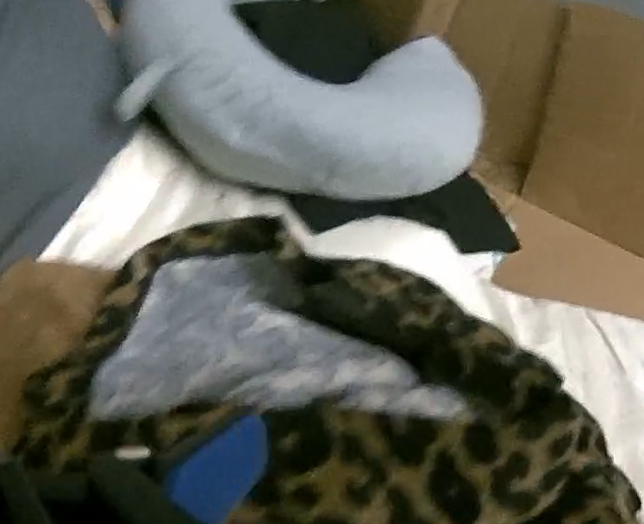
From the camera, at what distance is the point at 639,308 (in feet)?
1.661

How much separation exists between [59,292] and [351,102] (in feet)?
0.774

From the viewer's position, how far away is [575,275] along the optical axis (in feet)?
1.762

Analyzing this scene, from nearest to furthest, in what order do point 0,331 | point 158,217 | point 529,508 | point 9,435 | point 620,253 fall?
point 529,508 < point 9,435 < point 0,331 < point 158,217 < point 620,253

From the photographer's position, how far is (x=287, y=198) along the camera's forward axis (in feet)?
1.537

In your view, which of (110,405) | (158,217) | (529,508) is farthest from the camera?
(158,217)

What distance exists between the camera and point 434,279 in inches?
17.16

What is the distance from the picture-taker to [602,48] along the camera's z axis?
0.480 m

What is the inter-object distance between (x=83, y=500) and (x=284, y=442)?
0.143 metres

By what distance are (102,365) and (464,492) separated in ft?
0.609

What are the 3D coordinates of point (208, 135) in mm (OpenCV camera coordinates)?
(-80, -84, 428)

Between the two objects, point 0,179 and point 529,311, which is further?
point 529,311

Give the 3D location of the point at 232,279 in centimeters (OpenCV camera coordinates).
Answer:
(-5.2, 1.0, 36.8)

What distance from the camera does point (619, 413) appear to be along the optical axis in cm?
40.5

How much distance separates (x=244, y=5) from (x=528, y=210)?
33.0cm

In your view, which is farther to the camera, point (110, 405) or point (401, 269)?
point (401, 269)

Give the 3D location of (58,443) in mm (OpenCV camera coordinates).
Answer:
(-112, 73, 243)

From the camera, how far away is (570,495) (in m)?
0.235

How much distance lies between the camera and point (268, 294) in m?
0.349

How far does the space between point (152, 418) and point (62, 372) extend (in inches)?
3.53

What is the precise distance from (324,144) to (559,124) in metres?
0.248

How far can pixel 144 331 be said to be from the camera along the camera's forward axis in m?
0.345

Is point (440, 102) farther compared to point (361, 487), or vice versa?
point (440, 102)
